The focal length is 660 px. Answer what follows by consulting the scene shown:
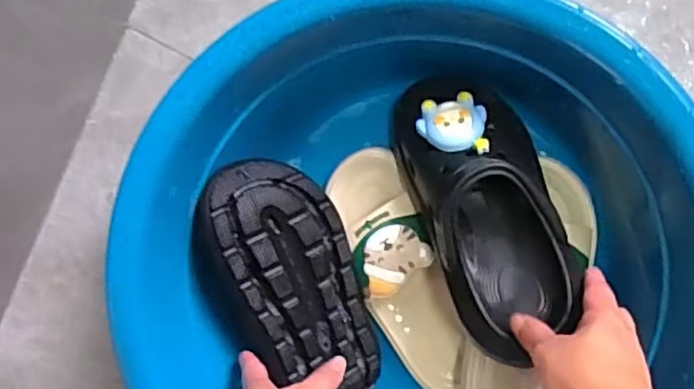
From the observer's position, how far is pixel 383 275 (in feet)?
1.904

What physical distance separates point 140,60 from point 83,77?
0.056 meters

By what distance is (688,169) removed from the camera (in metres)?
0.443

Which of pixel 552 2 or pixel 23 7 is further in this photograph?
pixel 23 7

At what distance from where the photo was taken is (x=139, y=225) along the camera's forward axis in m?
0.509

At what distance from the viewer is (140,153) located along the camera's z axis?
49.3 centimetres

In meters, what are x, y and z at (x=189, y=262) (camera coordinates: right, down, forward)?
(-0.133, 0.057, 0.560)

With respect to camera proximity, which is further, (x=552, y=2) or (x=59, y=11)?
(x=59, y=11)

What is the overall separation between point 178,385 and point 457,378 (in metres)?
0.249

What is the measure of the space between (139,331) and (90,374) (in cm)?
23.9

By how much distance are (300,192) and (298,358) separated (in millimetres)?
143

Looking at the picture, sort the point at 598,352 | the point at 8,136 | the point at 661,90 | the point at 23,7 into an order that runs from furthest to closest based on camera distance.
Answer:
the point at 8,136, the point at 23,7, the point at 661,90, the point at 598,352

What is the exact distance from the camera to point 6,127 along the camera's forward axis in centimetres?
55.6

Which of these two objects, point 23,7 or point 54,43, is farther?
point 54,43

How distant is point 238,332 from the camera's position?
576 mm

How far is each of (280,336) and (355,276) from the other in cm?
8.5

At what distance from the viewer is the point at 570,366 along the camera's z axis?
1.299 feet

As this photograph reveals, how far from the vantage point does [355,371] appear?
0.600 m

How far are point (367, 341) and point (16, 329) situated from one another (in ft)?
1.303

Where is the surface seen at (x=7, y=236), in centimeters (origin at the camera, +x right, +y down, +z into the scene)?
(-32.4, 4.0, 63.2)

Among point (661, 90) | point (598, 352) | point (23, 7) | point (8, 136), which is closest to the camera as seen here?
point (598, 352)

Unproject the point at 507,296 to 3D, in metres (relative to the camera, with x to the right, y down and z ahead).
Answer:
(0.125, 0.080, 0.516)

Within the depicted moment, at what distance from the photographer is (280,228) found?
0.551 meters
